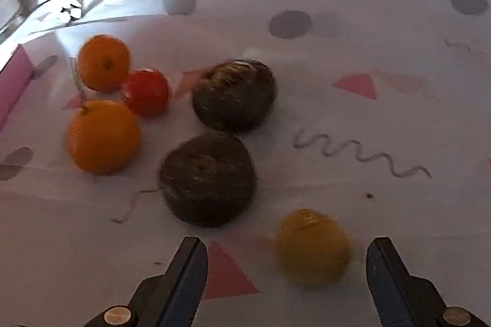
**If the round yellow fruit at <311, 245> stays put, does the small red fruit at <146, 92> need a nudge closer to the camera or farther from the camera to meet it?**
closer

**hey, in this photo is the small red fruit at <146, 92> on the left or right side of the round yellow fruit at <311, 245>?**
left

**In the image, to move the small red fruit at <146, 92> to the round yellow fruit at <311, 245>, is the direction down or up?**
down

